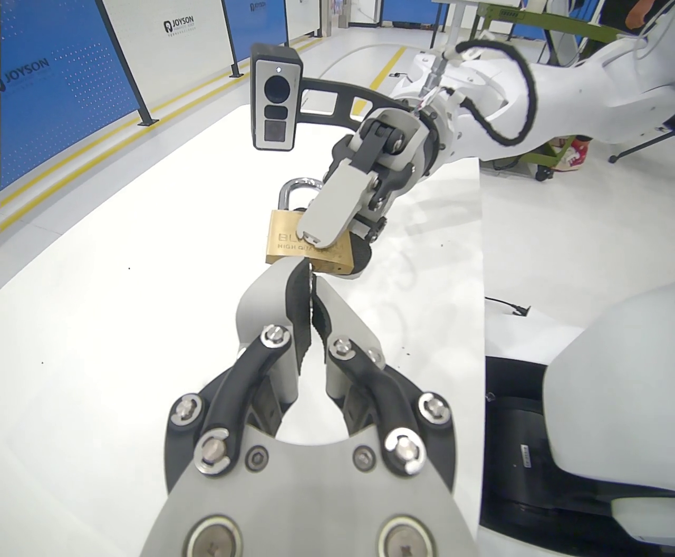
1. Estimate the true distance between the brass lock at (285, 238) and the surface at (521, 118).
28.6 cm
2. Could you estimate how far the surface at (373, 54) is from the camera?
345.6 cm
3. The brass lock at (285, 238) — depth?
13.2 cm
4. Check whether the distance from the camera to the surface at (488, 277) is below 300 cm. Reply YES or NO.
YES
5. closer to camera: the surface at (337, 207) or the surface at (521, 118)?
the surface at (337, 207)
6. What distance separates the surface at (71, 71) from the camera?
146.3 cm
